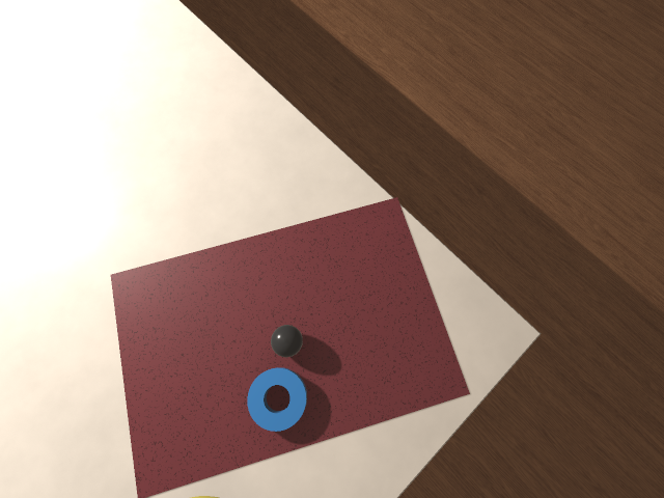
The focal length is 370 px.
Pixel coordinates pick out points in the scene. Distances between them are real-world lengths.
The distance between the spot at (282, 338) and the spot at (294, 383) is 5.8cm.
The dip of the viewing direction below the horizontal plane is 74°.
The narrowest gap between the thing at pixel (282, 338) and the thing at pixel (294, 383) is 1.4cm.
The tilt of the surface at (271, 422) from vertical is 90°.
